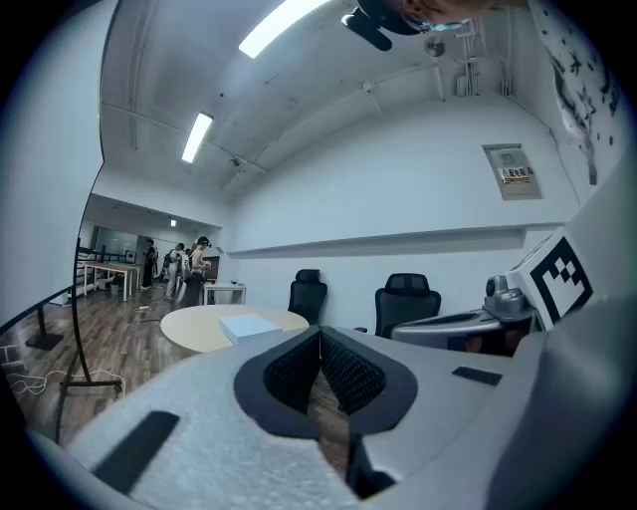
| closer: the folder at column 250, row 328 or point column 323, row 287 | the folder at column 250, row 328 |
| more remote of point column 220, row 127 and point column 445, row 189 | point column 220, row 127 |
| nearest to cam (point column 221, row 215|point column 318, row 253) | point column 318, row 253 |
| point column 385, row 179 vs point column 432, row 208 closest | point column 432, row 208 |
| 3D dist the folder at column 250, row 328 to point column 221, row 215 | 12.5 ft |
